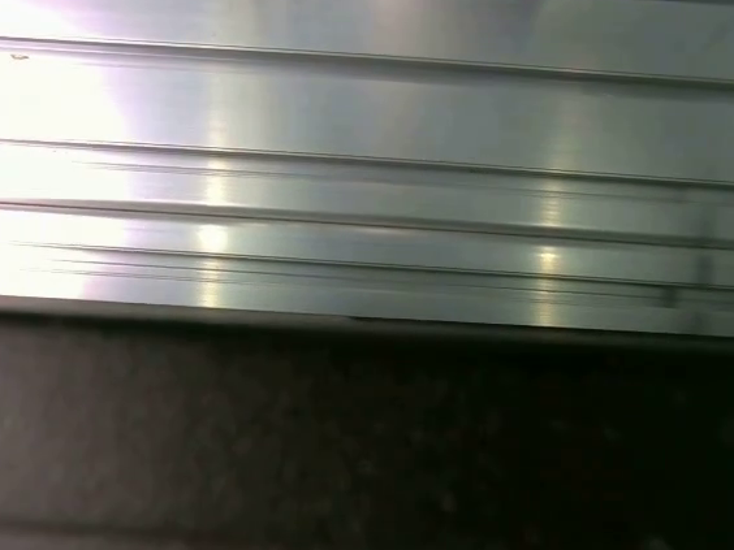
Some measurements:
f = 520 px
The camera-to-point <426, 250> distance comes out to 0.21 meters.
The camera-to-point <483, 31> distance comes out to 0.20 meters.
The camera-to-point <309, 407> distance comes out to 0.14 meters.
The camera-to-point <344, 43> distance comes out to 0.20 meters.
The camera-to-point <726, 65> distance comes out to 0.21 meters.
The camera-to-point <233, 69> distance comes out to 0.20 meters.
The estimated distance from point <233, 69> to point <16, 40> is 0.09 meters.
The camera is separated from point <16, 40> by 0.20 meters.
